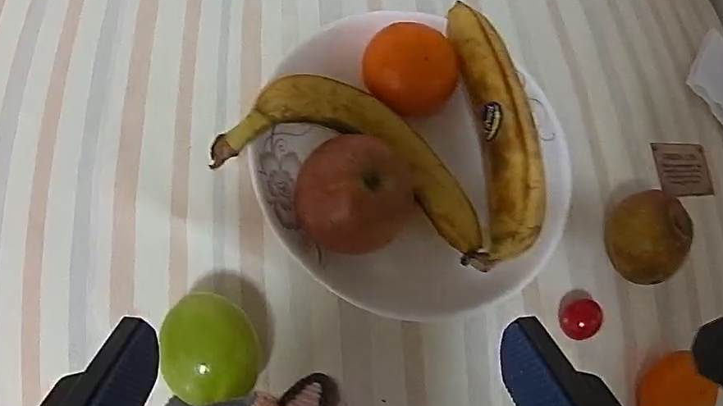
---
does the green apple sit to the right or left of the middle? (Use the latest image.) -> left
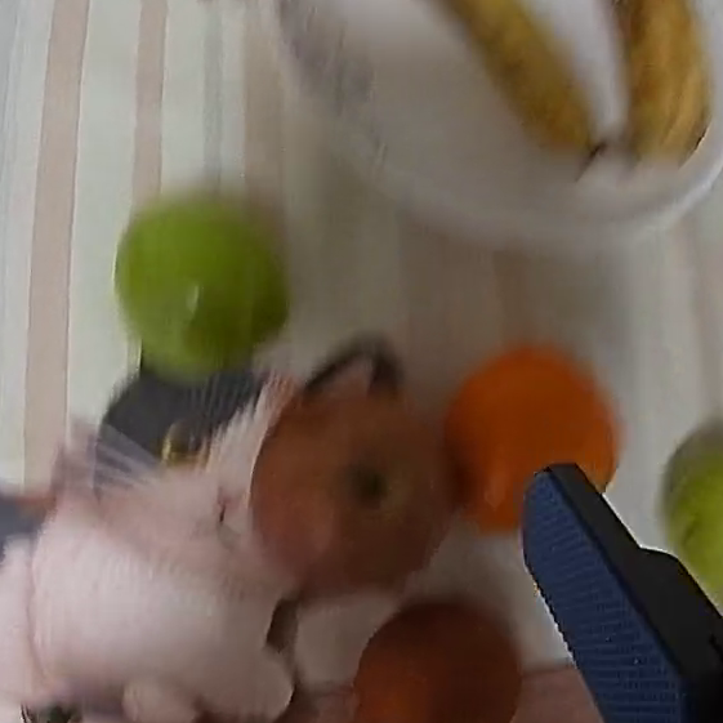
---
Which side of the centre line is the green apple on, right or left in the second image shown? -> left
